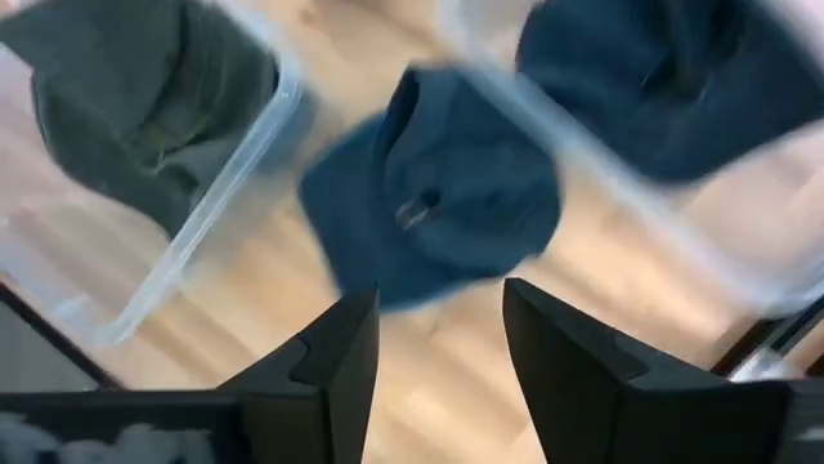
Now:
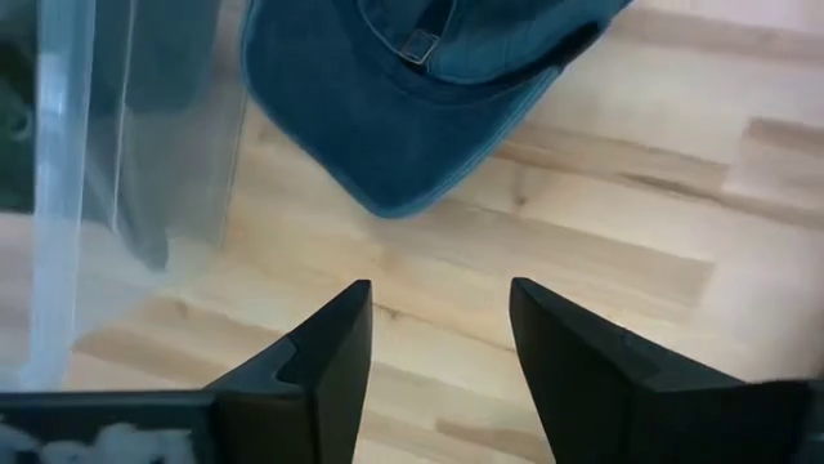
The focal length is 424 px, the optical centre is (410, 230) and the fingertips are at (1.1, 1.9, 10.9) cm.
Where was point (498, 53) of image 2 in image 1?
[448, 247]
